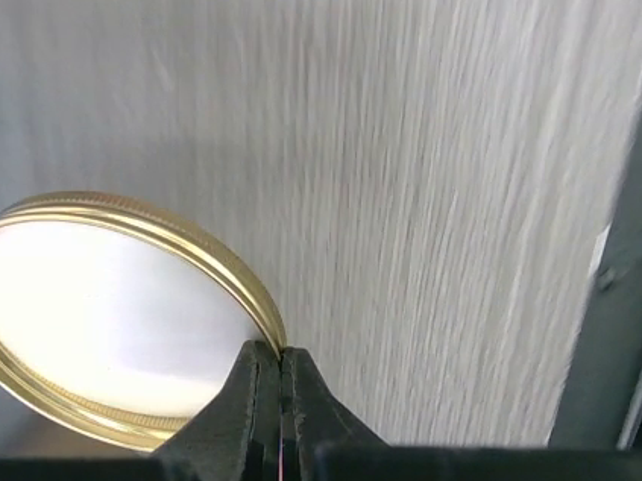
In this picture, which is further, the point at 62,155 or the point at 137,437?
the point at 62,155

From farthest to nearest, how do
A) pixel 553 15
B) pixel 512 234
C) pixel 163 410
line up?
pixel 512 234 → pixel 553 15 → pixel 163 410

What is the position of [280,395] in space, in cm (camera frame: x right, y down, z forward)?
(-0.7, 2.8, 10.7)

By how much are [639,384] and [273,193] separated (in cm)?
18.4

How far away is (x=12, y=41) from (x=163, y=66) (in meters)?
0.060

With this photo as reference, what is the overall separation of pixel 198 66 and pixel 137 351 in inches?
4.75

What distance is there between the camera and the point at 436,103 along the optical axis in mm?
224

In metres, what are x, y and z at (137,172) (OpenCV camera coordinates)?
(-0.075, -0.028, 0.241)

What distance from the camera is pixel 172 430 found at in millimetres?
164

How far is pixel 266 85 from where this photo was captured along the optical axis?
227 mm

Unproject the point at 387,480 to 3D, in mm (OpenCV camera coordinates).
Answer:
(4, 13, 33)

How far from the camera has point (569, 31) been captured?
21.4cm

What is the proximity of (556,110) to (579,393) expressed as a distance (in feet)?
0.437

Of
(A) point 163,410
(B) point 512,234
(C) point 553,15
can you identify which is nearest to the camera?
(A) point 163,410

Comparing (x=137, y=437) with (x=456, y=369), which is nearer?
(x=137, y=437)

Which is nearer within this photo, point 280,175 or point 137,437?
point 137,437

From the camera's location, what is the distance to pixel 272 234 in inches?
9.62

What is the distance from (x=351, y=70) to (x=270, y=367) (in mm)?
135

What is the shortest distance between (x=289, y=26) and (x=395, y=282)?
107 mm

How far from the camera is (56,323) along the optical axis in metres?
0.149

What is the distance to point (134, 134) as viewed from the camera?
236 mm

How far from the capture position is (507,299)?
245 mm

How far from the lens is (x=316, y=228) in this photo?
0.795ft
